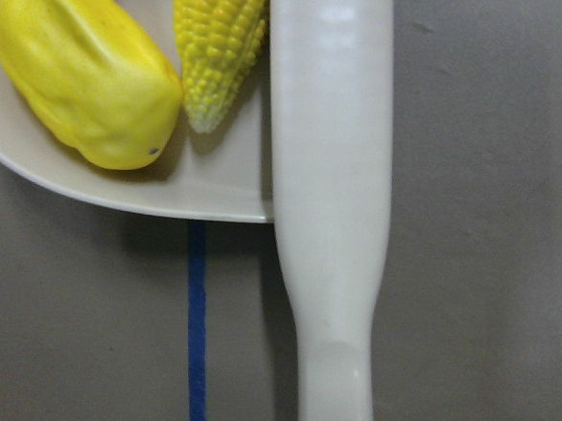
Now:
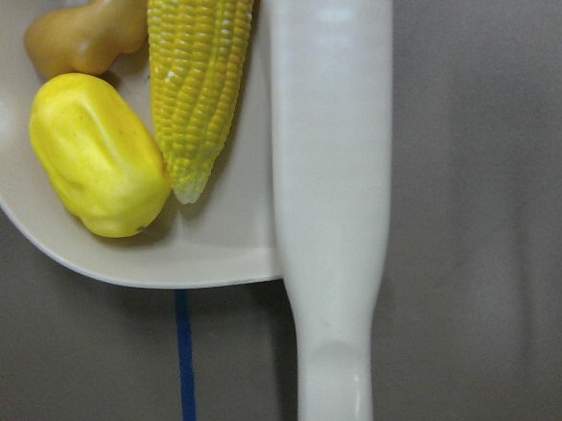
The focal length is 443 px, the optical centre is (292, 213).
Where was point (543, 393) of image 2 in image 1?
out of view
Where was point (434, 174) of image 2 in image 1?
[550, 50]
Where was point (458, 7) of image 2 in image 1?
out of view
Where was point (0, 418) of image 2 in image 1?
out of view
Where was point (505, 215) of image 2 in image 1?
out of view
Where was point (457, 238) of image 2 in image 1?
out of view
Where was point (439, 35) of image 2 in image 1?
out of view
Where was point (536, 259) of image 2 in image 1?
out of view
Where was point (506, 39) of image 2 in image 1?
out of view
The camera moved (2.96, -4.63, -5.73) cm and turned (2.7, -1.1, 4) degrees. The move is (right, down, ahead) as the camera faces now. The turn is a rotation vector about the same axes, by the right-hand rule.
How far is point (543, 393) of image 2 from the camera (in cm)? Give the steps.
Match in image 1: out of view, so can't triangulate
Estimated depth ≈ 24.3 cm
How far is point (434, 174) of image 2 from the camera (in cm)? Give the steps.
Match in image 1: (550, 50)
Lens distortion: small
With the camera's turn undone = (550, 50) rotated by (-2.7, 1.1, -4) degrees = (546, 54)
Parallax in y = 54 - 174 = -120 px
Pixels from centre = 54 - 213 = -159 px
Depth = (focal length * move down - pixels from centre * move ahead) / parallax = (443 * (-4.63) - (-159) * (-5.73)) / (-120) = (-2051.09 - 911.07) / (-120) = -2962.16 / (-120) = 24.7 cm
